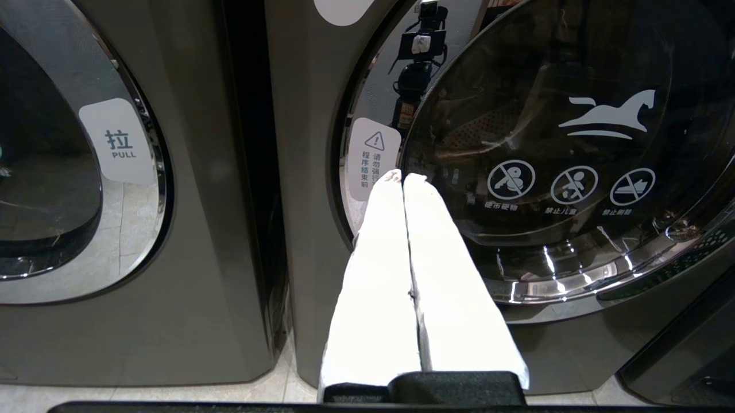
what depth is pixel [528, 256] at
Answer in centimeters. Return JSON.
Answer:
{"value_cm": 52.3}
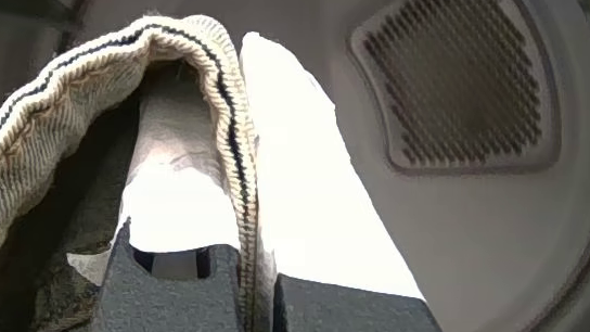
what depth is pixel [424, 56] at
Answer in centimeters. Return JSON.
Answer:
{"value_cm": 77.7}
